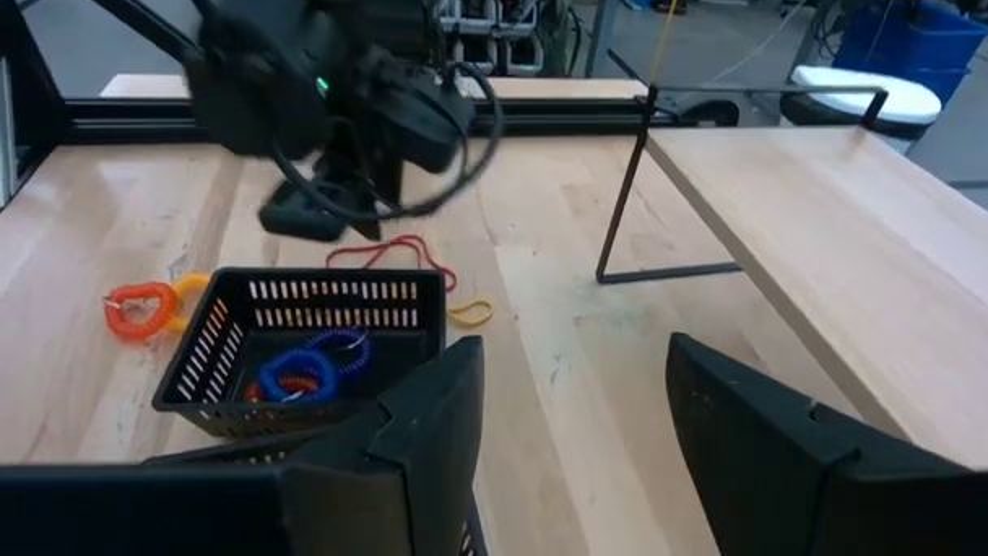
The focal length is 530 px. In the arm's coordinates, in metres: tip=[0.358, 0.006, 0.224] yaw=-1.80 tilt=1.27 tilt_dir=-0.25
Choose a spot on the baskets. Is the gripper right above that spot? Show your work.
Baskets: at (301, 353)
Where the gripper would land: below the picture
Offset right in the picture ≈ -0.147 m
Offset up in the picture ≈ 0.166 m
Picture right, in the arm's axes = (cos(yaw), sin(yaw)) = (cos(-1.80), sin(-1.80)) = (-0.227, -0.974)
Picture up, in the arm's axes = (-sin(yaw), cos(yaw)) = (0.974, -0.227)
Move = offset right · picture right + offset up · picture up = -0.147 · (-0.227, -0.974) + 0.166 · (0.974, -0.227) = (0.195, 0.105) m
Goal = tip + move = (0.358, 0.006) + (0.195, 0.105) = (0.553, 0.111) m
Length of the move = √(0.195² + 0.105²) = 0.221 m
Lined up (within 0.02 m)? 0.221 ≥ 0.02, so no
